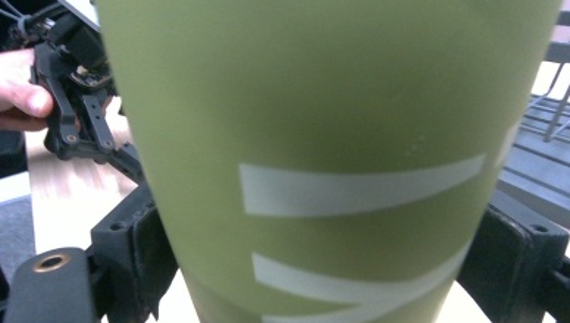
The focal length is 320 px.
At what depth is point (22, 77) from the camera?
0.715 feet

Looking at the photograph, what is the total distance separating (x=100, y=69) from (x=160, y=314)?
0.19 meters

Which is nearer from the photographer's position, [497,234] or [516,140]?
[497,234]

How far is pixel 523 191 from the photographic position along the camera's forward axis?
0.21 m

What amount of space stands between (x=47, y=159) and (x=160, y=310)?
211 millimetres

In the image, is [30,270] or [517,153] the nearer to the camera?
[30,270]

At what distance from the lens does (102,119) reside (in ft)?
0.75

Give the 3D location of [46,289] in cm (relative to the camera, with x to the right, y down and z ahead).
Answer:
(-4.0, 2.2, 5.3)

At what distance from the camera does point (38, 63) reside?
21.4cm

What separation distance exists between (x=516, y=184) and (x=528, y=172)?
13 millimetres

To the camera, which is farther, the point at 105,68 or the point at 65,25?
the point at 105,68

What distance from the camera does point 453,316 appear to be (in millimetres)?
156

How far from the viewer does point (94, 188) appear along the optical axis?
0.817 feet

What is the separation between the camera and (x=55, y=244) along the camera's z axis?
7.97 inches

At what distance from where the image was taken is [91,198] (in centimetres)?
23.9

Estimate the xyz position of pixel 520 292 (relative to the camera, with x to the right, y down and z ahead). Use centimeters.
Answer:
(4.9, 2.8, 6.8)

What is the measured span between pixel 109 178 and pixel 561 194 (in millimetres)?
322

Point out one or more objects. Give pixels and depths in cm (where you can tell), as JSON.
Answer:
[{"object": "basket", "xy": [554, 132], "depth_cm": 23.7}, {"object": "green bottle", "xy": [335, 132]}]
